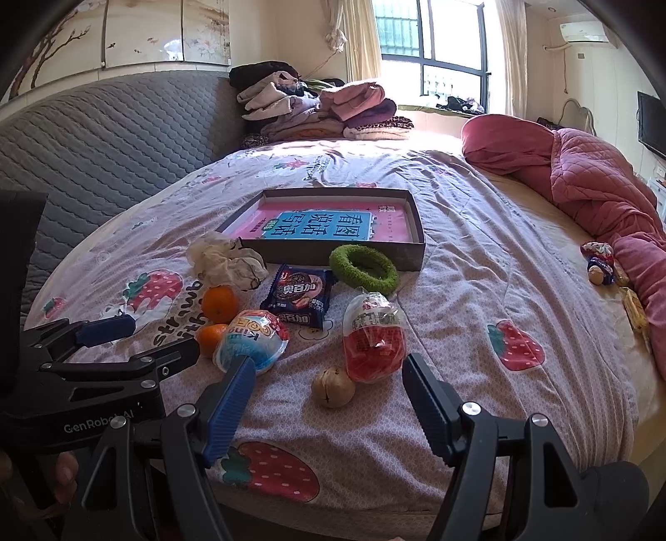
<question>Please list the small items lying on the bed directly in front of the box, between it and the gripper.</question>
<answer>Crumpled pale item, two orange fruits, dark blue snack packet, green fuzzy ring, blue-and-white wrapped item, red wrapped item, walnut-like brown ball</answer>
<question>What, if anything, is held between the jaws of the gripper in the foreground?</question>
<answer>Nothing</answer>
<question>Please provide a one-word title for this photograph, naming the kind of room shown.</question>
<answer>Bedroom</answer>
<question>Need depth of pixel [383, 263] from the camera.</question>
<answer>Approx. 28.1 cm.</answer>
